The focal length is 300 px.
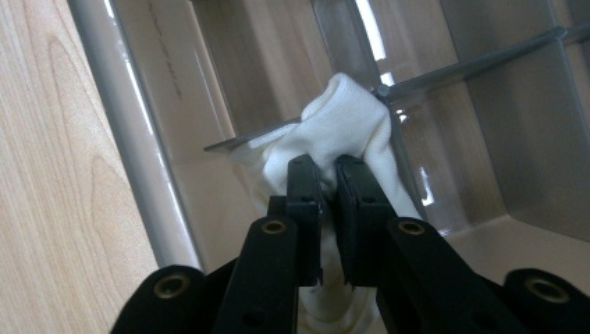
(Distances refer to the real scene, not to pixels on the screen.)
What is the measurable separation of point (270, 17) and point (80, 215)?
0.421ft

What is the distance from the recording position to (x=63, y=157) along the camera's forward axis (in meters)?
0.139

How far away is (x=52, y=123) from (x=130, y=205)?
0.052 meters

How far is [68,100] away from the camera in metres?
0.139

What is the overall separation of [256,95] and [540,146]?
11.8 cm

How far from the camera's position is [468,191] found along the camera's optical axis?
0.145m

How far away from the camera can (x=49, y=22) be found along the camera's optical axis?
0.452 ft

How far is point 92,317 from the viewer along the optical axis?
14.1cm

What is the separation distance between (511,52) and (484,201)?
74 millimetres

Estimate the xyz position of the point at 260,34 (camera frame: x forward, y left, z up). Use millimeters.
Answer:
(140, 15, 62)

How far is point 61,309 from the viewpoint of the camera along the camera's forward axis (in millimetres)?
141

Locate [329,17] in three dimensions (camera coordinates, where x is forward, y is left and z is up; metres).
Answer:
(0.141, -0.017, 0.070)

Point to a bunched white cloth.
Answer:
[344,125]

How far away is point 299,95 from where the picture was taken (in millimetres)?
142

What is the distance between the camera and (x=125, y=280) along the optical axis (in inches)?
5.57
